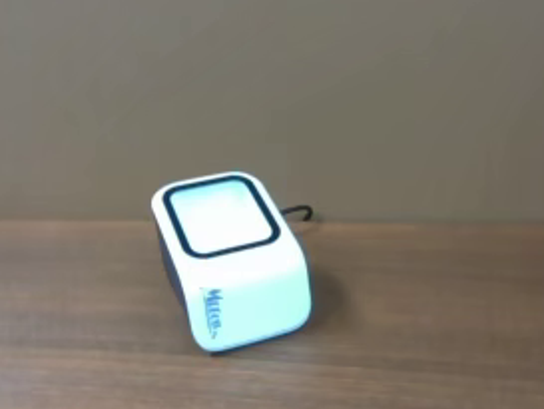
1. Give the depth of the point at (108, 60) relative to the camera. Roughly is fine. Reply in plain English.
It's roughly 62 centimetres from the lens.
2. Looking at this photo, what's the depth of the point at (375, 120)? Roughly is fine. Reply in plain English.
Approximately 59 centimetres.
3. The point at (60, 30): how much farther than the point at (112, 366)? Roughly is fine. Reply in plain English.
by 17 centimetres
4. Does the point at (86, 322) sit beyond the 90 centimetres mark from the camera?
no
